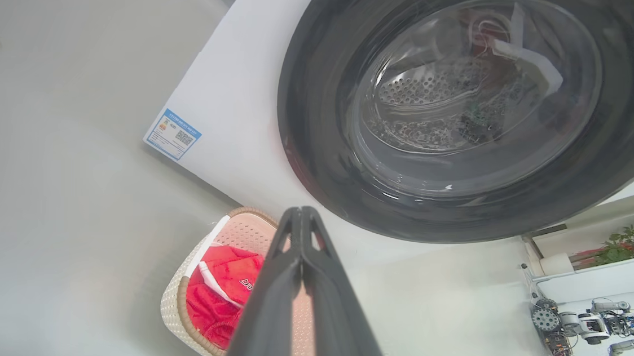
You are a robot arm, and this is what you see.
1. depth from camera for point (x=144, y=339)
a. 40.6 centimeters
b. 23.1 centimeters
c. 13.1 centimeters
a.
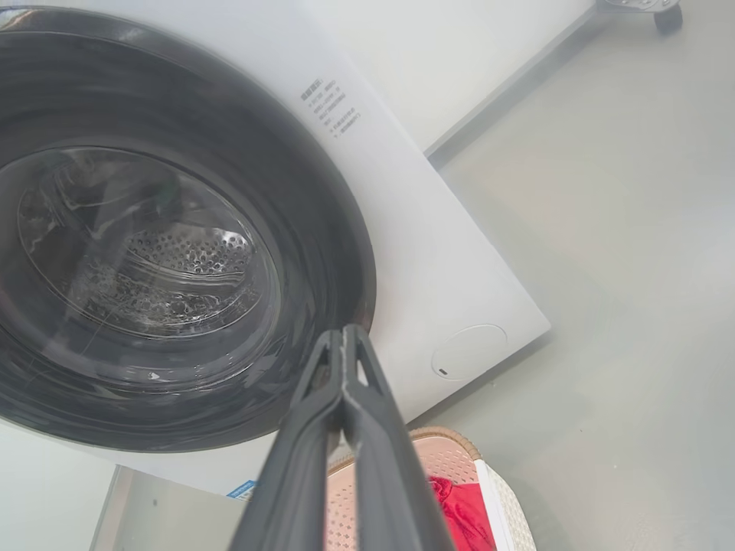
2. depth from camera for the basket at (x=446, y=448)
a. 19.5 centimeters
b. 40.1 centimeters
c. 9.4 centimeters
b.
